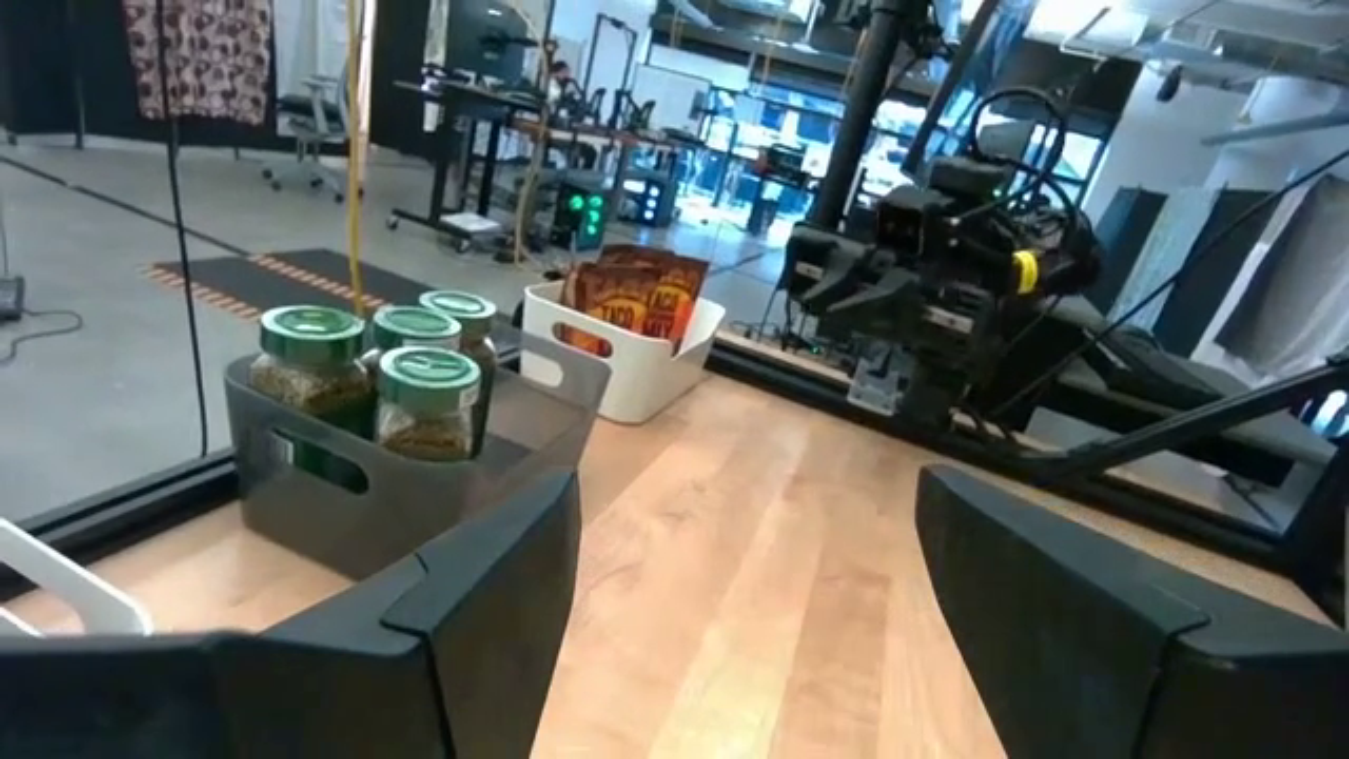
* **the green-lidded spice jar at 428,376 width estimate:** 40 mm
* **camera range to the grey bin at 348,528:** 320 mm
